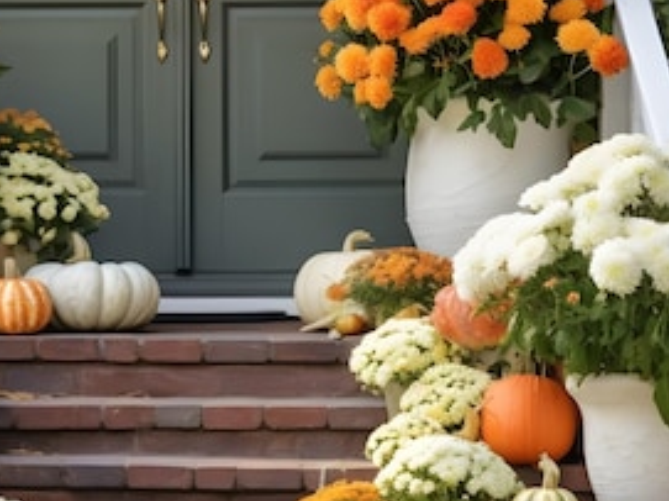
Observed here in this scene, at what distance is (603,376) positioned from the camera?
19.5 feet

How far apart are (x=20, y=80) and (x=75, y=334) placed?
1398 millimetres

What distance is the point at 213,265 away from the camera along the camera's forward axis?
8165 millimetres

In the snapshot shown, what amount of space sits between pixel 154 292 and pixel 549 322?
5.30ft

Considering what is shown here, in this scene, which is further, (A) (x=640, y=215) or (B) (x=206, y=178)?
(B) (x=206, y=178)

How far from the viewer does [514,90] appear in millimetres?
7132

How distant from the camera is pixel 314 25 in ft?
26.8

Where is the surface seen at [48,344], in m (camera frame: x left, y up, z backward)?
(0.77, -0.25, -6.83)

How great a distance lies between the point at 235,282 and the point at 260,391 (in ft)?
4.51

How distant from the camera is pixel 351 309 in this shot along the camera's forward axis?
6931 mm

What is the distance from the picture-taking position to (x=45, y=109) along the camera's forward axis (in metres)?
8.16

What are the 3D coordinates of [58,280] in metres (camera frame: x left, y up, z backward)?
(0.77, -0.08, -7.08)

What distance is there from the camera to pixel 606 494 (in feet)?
19.9

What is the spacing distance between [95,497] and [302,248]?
1.99m

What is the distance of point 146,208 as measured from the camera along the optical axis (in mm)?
8168

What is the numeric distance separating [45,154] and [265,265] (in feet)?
2.89

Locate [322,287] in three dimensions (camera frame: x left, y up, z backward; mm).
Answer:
(35, -103, -7138)

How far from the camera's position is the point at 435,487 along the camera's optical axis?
581 cm

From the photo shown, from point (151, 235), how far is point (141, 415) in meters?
1.68

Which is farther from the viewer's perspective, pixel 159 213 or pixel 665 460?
pixel 159 213
